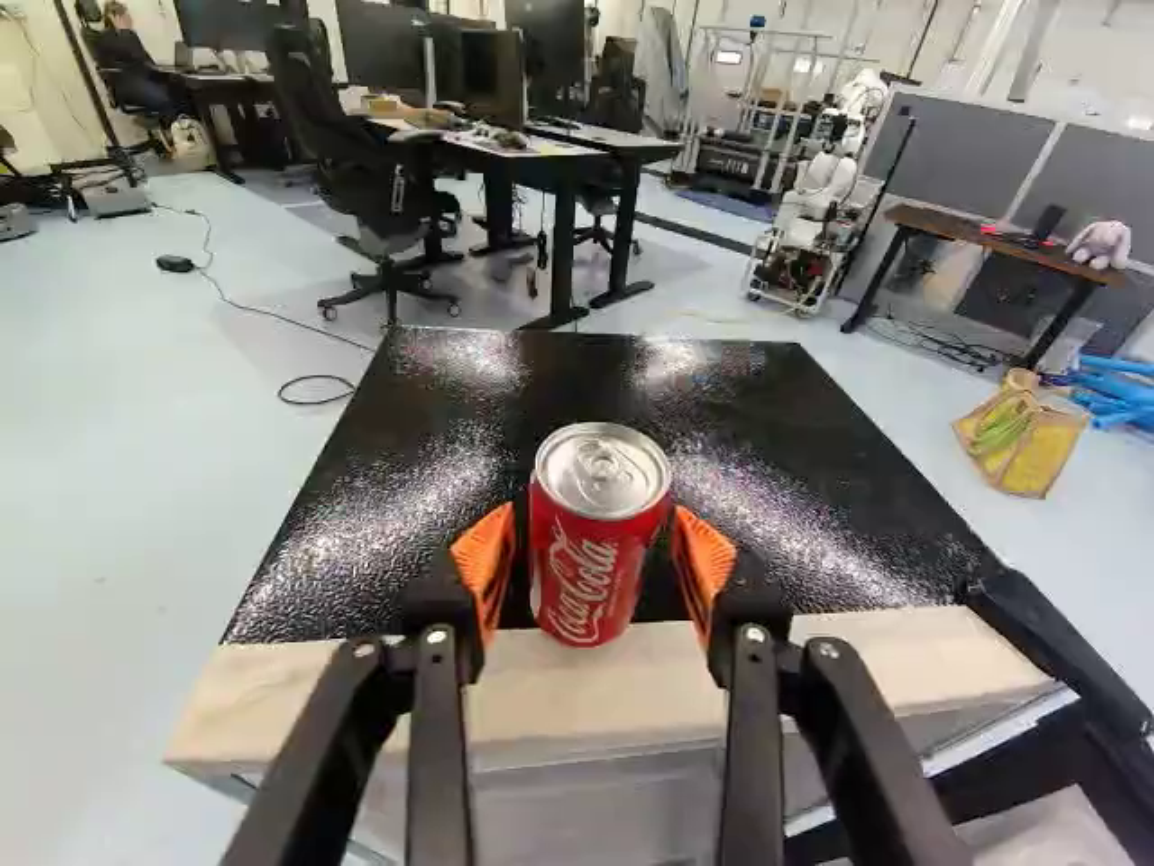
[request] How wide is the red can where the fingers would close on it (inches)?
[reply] 2.0
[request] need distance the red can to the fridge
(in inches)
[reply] 7.2
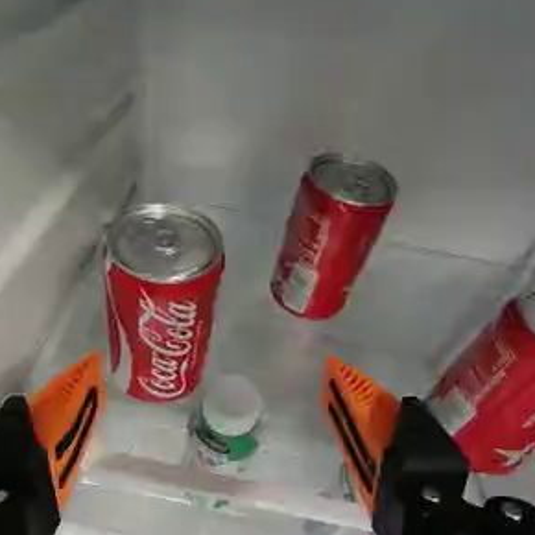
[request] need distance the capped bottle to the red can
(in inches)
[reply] 5.0
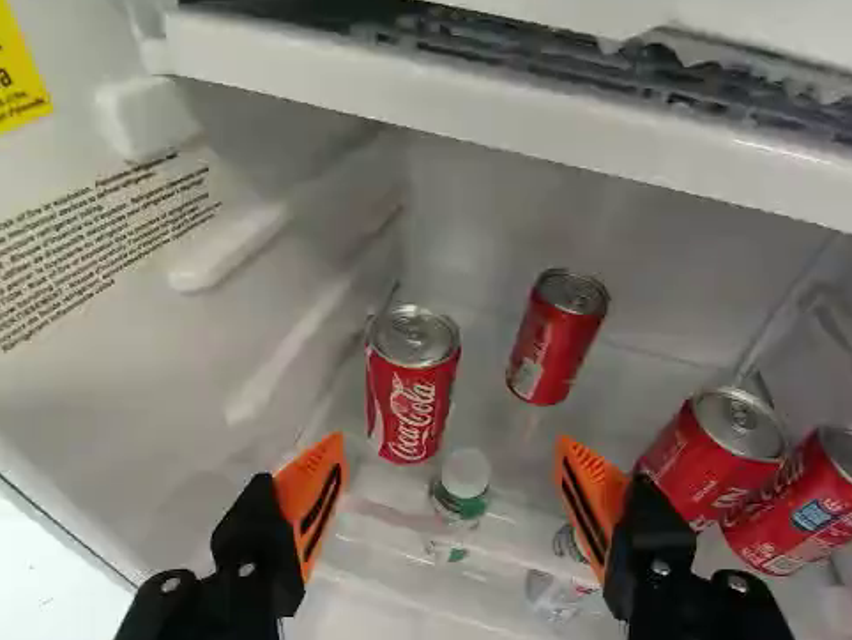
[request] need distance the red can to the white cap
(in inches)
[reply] 4.8
